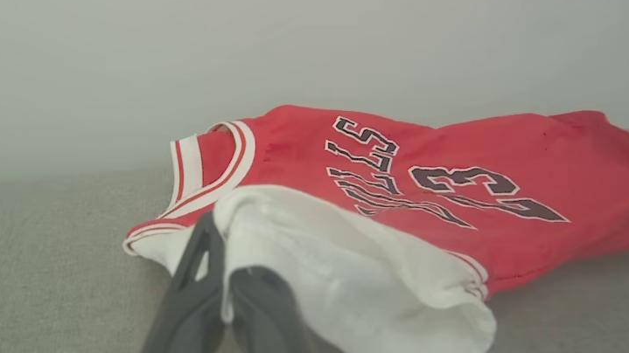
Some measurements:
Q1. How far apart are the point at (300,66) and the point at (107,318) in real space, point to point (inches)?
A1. 16.3 in

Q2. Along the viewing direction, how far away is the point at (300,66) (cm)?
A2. 56.3 cm

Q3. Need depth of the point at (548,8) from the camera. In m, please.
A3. 0.627 m

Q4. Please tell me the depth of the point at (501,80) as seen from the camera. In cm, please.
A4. 67.0 cm

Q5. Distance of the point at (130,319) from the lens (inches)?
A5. 9.1 in

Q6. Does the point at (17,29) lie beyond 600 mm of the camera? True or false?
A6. false

